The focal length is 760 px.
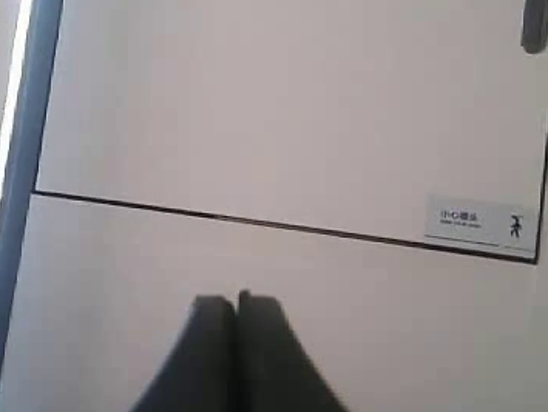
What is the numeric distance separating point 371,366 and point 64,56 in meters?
0.610

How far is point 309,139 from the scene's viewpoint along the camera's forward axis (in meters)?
1.053

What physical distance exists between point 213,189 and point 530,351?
1.518 ft

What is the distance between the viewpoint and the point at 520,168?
102.1cm

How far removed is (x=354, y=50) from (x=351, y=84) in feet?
0.153

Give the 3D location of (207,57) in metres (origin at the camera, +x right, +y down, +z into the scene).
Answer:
(-0.094, -0.209, 1.059)

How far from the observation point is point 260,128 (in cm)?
105.9

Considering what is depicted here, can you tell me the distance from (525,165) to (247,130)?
370 mm

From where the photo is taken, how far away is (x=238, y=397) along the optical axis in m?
0.095

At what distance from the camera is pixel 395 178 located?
104.1 centimetres

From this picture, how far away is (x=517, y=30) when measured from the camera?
1016 millimetres

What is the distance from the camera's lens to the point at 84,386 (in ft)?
3.542

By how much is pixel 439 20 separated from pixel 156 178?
17.50 inches

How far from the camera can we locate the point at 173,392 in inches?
3.52

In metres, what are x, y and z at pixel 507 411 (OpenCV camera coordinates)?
(0.294, 0.259, 1.020)

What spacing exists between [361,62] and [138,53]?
317 millimetres

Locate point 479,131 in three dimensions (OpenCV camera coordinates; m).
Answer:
(0.271, -0.099, 1.026)

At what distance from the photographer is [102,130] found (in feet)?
3.540
